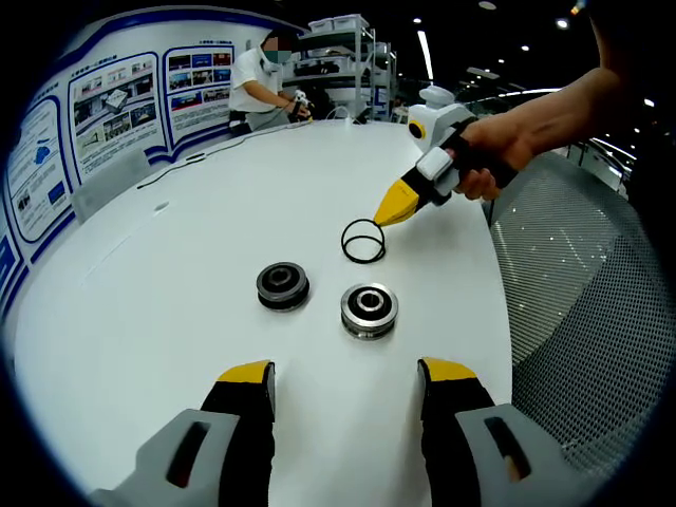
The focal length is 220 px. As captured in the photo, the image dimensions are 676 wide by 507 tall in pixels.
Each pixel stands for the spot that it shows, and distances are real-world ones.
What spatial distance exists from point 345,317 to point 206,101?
8.738ft

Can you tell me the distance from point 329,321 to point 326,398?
0.061m

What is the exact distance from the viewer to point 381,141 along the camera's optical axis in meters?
0.731

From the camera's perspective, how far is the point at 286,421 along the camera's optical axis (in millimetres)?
107

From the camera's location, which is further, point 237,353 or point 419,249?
point 419,249

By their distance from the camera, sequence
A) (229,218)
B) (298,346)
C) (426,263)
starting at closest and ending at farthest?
(298,346) < (426,263) < (229,218)

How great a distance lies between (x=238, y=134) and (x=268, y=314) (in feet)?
5.318

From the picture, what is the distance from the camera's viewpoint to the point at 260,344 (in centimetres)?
14.9

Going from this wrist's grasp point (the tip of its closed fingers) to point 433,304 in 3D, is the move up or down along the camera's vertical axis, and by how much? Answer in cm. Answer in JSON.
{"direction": "up", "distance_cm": 2.0}

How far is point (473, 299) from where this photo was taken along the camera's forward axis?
7.01 inches

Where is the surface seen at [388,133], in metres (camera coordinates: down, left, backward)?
(-0.573, -0.207, -0.892)

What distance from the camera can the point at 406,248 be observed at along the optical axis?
0.235 meters

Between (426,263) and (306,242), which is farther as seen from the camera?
(306,242)

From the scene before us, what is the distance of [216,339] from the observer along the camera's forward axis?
0.148 meters

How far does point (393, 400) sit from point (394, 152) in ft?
2.021

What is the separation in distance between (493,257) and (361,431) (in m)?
0.232

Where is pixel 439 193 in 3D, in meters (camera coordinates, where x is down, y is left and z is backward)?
(-0.064, -0.095, -0.198)

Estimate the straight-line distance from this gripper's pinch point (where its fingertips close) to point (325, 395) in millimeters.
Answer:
31

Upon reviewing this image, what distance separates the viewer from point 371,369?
0.136 m

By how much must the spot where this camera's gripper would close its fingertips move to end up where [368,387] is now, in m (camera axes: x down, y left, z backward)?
(0.023, -0.013, -0.011)

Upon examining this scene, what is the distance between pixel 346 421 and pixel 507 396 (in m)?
0.116

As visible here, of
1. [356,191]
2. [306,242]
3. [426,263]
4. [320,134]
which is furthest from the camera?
[320,134]

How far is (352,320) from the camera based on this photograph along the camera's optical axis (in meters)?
0.145

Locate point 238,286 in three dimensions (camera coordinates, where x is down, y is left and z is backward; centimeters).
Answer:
(2.6, 9.8, -19.3)

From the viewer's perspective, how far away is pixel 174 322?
0.510 feet

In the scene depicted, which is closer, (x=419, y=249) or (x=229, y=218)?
(x=419, y=249)

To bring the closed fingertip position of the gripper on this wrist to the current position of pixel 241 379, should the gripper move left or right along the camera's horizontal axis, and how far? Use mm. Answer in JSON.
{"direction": "left", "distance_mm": 48}
